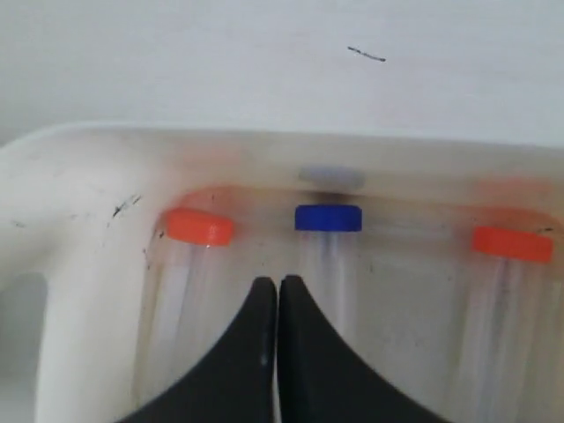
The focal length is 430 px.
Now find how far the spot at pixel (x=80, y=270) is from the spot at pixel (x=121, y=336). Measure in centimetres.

The spot at pixel (x=121, y=336) and the spot at pixel (x=80, y=270) sit about 5.6 cm from each other.

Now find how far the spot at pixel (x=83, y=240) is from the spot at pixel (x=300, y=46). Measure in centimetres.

The spot at pixel (x=300, y=46) and the spot at pixel (x=83, y=240) sit about 14.9 cm from each other.

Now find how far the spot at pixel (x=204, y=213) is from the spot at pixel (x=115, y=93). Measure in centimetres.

The spot at pixel (x=115, y=93) and the spot at pixel (x=204, y=213) sit about 9.4 cm from each other.

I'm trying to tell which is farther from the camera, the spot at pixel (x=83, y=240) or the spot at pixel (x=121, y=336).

Of the spot at pixel (x=83, y=240) and the spot at pixel (x=121, y=336), the one farther from the camera is the spot at pixel (x=121, y=336).

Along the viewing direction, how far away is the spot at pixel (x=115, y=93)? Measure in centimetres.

The camera is separated from the spot at pixel (x=115, y=93) by 26.1 cm.

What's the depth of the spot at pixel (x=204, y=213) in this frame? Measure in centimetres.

The distance from the camera to the spot at pixel (x=204, y=213) comes out to 23.8 cm.

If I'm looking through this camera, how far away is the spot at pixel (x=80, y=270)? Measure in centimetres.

The spot at pixel (x=80, y=270) lies at roughly 19.2 cm from the camera.

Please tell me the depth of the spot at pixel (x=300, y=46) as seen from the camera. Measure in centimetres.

The spot at pixel (x=300, y=46) is at a depth of 24.0 cm.

